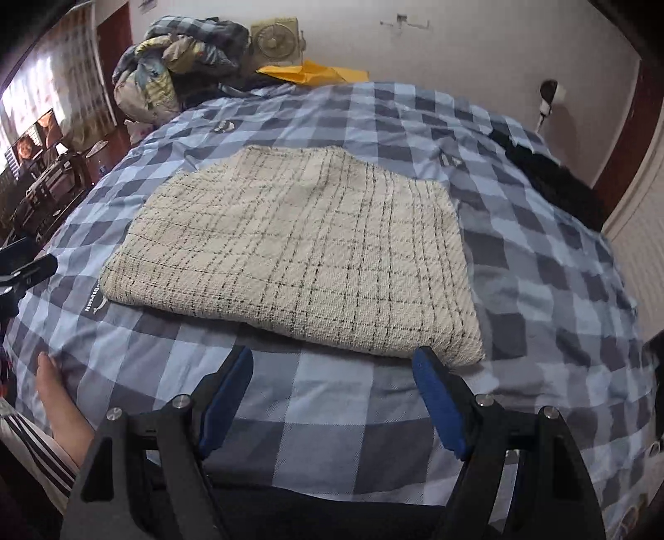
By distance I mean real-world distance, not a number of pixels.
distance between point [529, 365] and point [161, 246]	20.2 inches.
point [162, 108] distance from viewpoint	41.0 inches.
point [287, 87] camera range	29.0 inches.
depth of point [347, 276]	10.6 inches.
